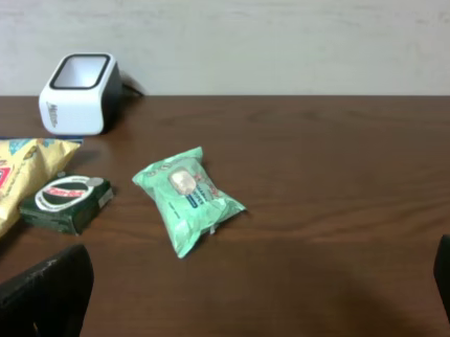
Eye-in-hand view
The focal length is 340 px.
(1) Advising a photographer using on-camera flash on two matching objects: which risks being underexposed, the mint-green packet @ (194, 205) or the white barcode scanner?
Solution: the white barcode scanner
(2) If the white barcode scanner started tipping sideways toward the mint-green packet @ (194, 205), which side of the white barcode scanner, left or right as the camera sees it, would need a brace?
Solution: right
(3) From the camera's perspective, should a hand pushing the small dark green packet @ (62, 207) sideways away from the gripper start on its left or right side?
Solution: right
(4) Which direction in the picture, left or right, would the small dark green packet @ (62, 207) travel if it were pushed directly toward the gripper?
Solution: right
(5) The gripper is over the white barcode scanner and must go to the mint-green packet @ (194, 205). Which way across the image should it move, left or right?
Solution: right
